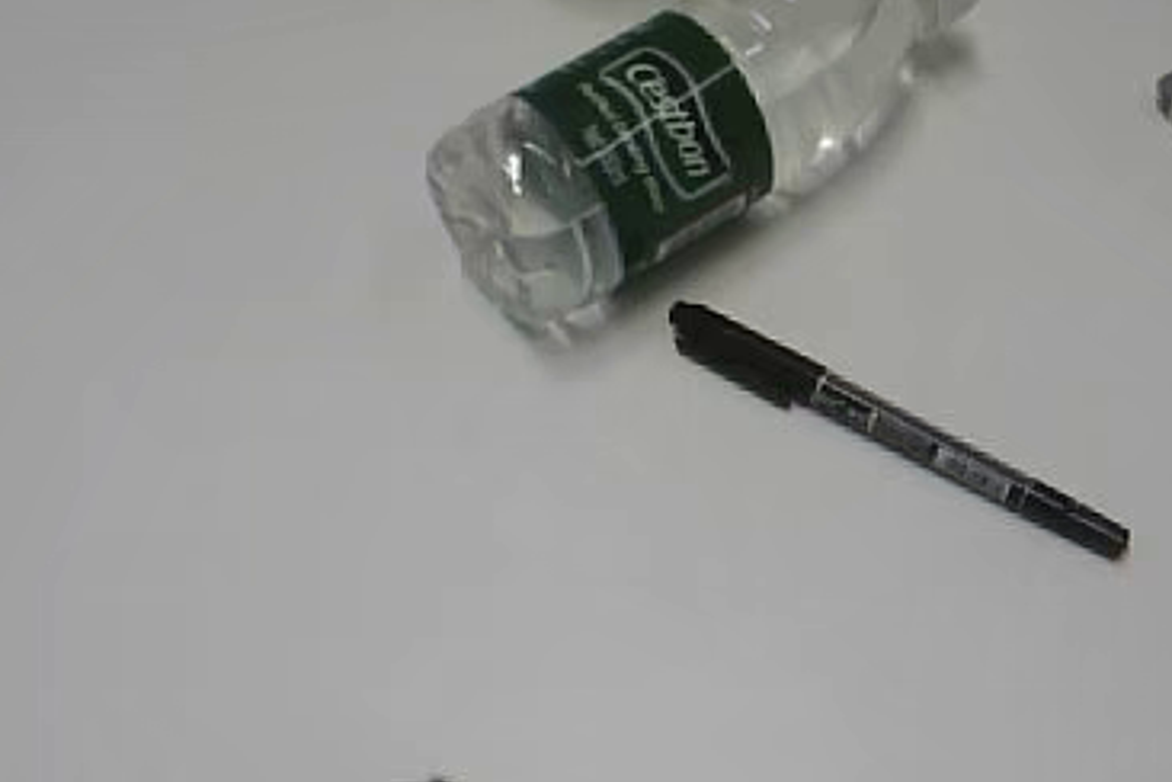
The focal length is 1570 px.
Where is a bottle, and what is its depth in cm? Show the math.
Location: (741, 100)
Opposite edges: (665, 14), (764, 198)
Apparent size = √((764 − 665)² + (198 − 14)²) = 209 px
Real size ≈ 5.6 cm
Depth = focal length × real size ÷ apparent size = 1570 × 5.6 ÷ 209 = 42.1 cm
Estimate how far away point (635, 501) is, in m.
0.412
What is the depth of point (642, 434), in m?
0.424
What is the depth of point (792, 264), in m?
0.457
